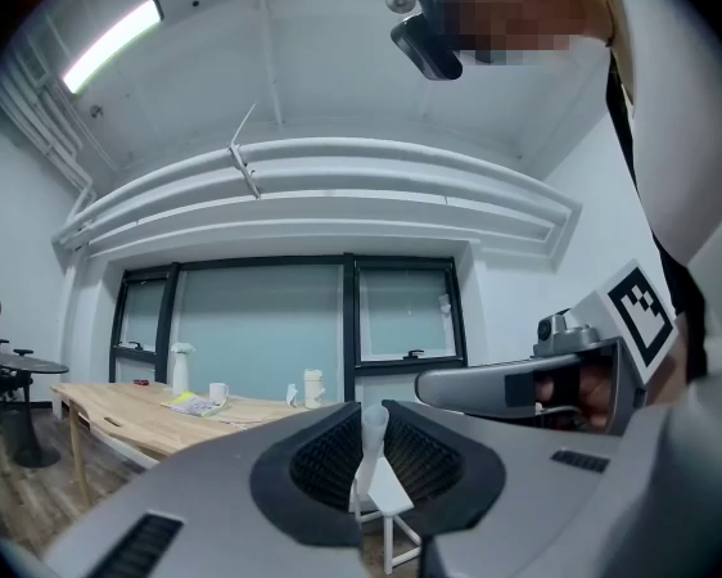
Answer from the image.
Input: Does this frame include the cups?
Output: Yes.
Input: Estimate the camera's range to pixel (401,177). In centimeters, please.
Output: Around 105.3cm.
